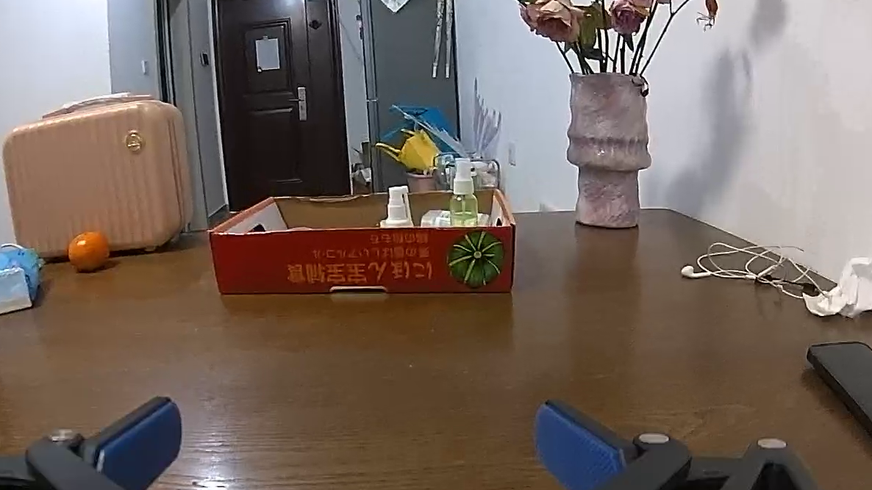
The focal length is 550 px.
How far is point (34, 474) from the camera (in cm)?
7.2
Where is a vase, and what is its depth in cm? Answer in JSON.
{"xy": [609, 110], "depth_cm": 72.7}
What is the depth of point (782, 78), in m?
0.55
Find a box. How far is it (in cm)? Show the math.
Pixel: (283, 246)
Opposite edges: (210, 242), (514, 241)
Size in the image = √((514 − 210)² + (242 − 241)²) = 304 px
Physical size ≈ 32.4 cm
Distance from the camera = focal length × physical size ÷ size in the image = 550 × 32.4 ÷ 304 = 58.6 cm
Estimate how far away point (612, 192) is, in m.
0.77
